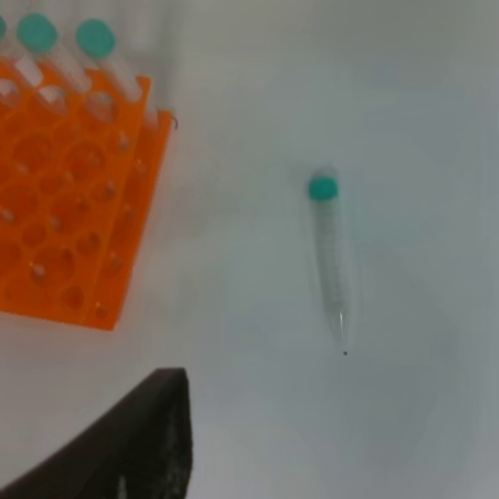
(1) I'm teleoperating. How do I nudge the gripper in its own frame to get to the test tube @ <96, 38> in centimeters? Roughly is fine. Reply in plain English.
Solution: Roughly 14 centimetres to the left, 5 centimetres up and 30 centimetres forward.
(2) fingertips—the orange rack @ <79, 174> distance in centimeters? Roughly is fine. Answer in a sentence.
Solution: Distance is 36 centimetres.
